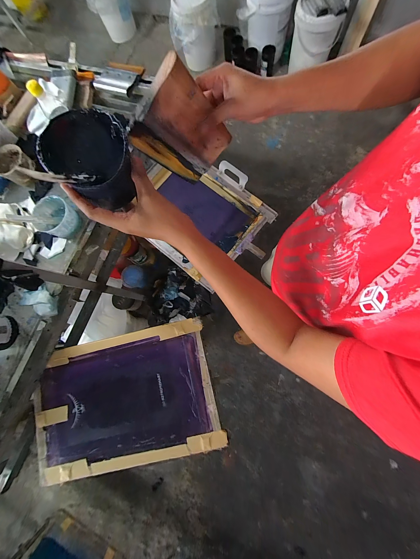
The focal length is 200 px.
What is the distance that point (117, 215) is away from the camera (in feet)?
0.878

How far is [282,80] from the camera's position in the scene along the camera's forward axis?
299 mm

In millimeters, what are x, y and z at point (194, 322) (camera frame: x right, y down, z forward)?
(-51, 140, 663)

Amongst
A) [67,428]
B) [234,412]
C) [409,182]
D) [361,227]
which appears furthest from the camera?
[234,412]

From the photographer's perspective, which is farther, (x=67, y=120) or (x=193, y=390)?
(x=193, y=390)

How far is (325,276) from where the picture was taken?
28.7 centimetres

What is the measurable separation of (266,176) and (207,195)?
0.917 metres

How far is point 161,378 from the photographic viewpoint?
63.4 cm

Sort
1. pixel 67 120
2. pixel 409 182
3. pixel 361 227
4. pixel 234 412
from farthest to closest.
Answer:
pixel 234 412
pixel 67 120
pixel 361 227
pixel 409 182

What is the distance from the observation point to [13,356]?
58.3 cm

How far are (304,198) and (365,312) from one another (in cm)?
132.7

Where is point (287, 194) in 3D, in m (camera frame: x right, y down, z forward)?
(0.520, -0.576, 1.358)

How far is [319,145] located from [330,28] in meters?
0.582

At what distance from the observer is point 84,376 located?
0.639 metres

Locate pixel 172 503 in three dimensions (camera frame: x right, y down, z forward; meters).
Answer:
(-0.187, 1.123, 1.012)

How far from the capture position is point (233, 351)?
4.129 feet

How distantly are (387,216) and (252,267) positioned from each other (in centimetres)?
103.4

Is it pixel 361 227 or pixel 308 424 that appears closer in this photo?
pixel 361 227

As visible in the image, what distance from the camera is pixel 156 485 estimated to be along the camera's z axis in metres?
1.084

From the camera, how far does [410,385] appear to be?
0.547 ft

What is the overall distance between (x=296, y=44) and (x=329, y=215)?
170.0cm

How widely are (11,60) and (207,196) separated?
0.881 metres

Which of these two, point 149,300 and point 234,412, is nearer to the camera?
point 149,300
